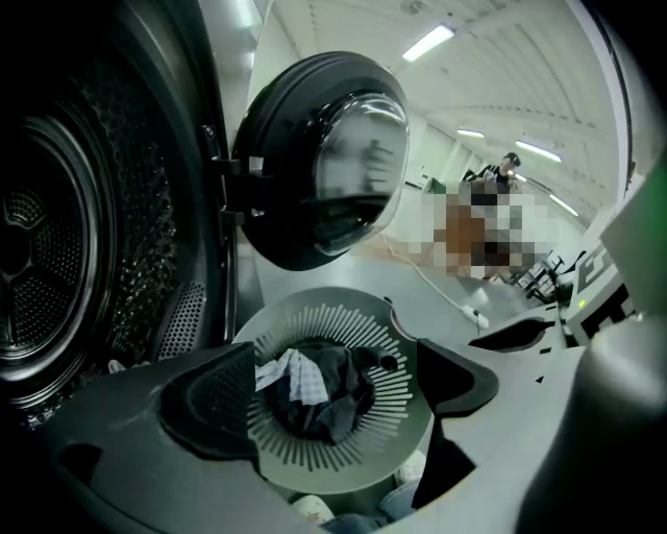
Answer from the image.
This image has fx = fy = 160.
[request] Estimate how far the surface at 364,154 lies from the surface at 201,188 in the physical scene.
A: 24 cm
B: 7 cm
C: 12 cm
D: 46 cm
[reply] A
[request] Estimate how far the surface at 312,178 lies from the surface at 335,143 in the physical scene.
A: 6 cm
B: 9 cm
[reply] A
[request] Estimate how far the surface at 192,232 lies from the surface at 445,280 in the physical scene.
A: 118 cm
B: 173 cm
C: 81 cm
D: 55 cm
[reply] A
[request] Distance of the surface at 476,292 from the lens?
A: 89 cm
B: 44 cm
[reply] A
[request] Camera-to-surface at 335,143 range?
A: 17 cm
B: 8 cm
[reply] A
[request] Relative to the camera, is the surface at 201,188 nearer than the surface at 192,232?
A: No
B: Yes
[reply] B
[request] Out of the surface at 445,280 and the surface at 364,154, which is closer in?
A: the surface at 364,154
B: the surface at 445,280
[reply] A
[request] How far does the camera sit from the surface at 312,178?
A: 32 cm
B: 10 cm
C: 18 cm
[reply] C
